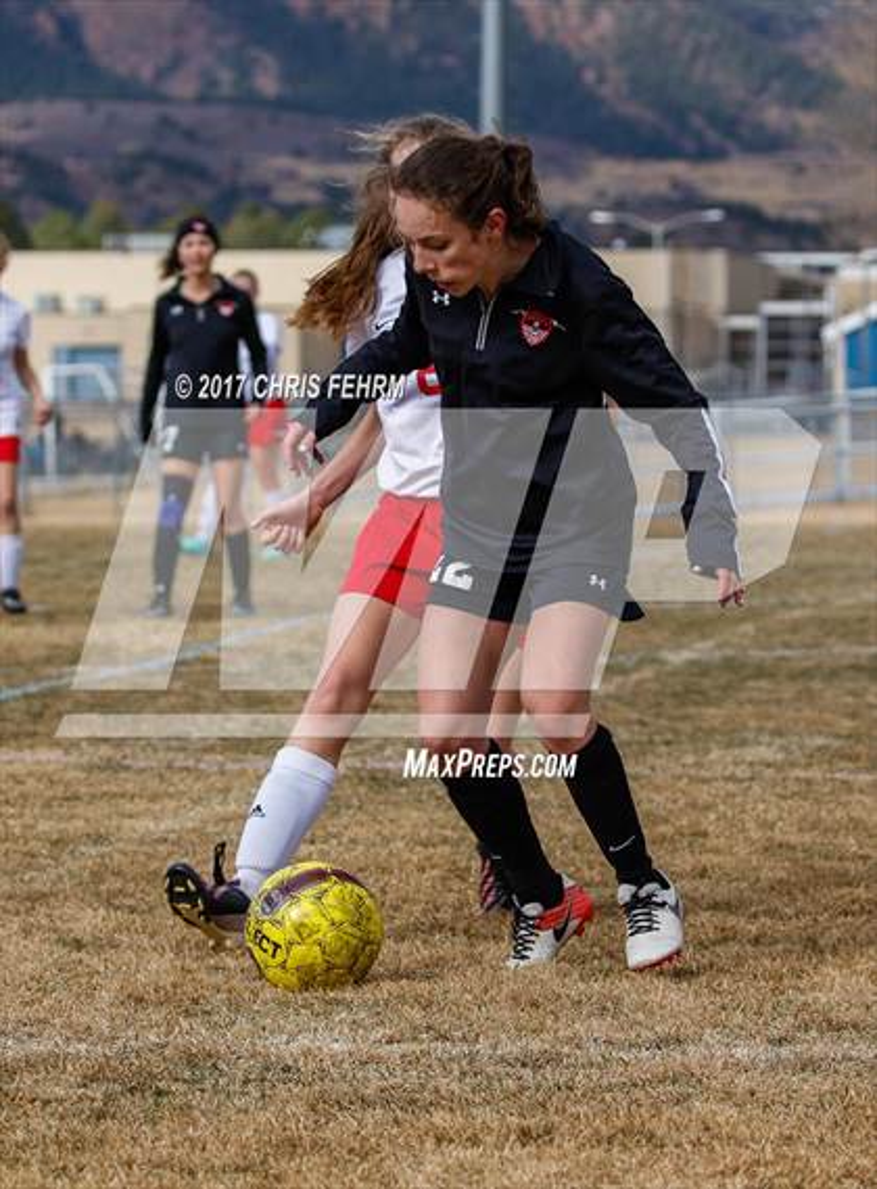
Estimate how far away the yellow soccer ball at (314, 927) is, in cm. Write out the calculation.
Edge pixels: (244, 928), (384, 928)
Actual span ~ 32.5 cm
Span in pixels = 384 - 244 = 140 px
Focal length ~ 4530 px
Distance from the camera = focal length * actual span / span in pixels = 4530 * 32.5 / 140 = 1051.6 cm
